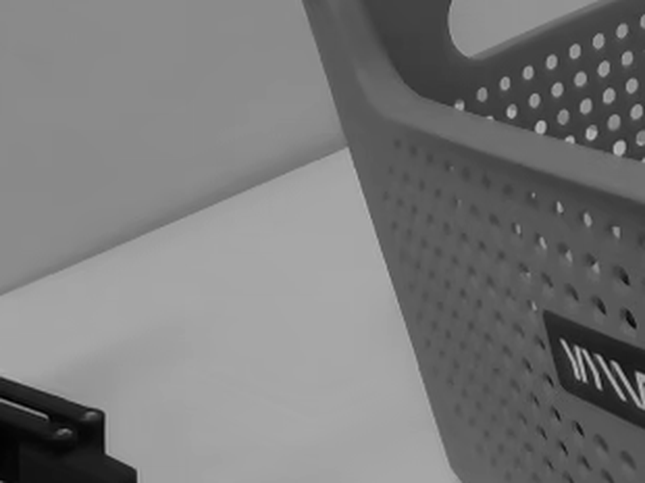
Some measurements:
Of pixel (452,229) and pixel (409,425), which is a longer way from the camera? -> pixel (409,425)
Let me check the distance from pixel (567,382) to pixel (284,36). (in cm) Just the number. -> 52.2
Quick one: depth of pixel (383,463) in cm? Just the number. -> 46.9
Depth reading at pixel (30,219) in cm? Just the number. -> 75.7
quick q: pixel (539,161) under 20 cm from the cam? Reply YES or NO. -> NO
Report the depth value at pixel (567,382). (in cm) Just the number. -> 30.7
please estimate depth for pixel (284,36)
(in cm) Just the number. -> 79.7
